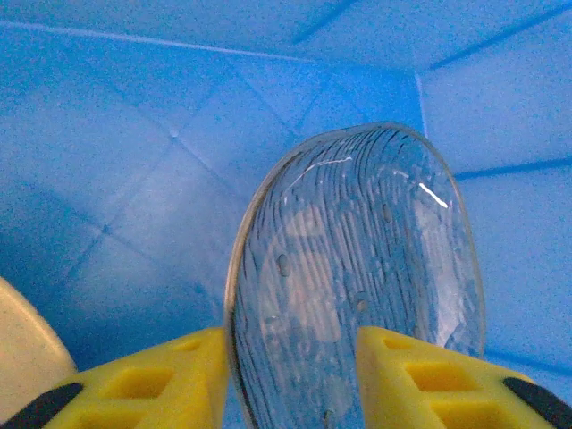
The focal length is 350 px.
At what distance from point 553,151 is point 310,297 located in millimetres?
119

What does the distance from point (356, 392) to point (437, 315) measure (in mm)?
57

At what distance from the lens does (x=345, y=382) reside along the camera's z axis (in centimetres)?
14.0

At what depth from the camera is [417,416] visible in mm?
54

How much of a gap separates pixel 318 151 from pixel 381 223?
0.043m

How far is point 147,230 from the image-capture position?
0.339 feet

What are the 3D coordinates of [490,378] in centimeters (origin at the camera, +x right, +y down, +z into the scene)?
(3.7, 3.0, 6.4)

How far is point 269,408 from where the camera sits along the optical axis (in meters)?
0.116

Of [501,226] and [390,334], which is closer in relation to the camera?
[390,334]

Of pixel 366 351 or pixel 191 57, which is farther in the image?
pixel 191 57

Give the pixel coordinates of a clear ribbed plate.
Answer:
(357,269)

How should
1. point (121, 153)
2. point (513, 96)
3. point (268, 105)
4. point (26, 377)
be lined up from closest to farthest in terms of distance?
point (26, 377), point (121, 153), point (268, 105), point (513, 96)

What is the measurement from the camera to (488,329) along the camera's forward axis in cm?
17.9

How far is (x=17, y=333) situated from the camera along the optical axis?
0.233 feet

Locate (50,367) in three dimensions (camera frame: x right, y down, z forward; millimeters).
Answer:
(-50, 33, 74)

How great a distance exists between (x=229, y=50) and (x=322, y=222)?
6.9 cm

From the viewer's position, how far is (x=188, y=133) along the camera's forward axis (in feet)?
0.366

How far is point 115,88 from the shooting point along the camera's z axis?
99mm
